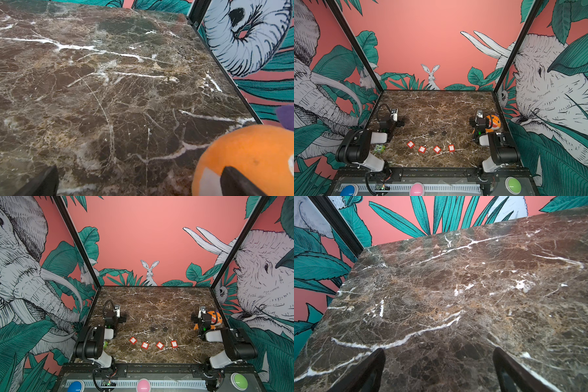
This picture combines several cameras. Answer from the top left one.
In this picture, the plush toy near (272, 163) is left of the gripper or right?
right

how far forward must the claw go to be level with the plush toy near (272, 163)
0.7cm

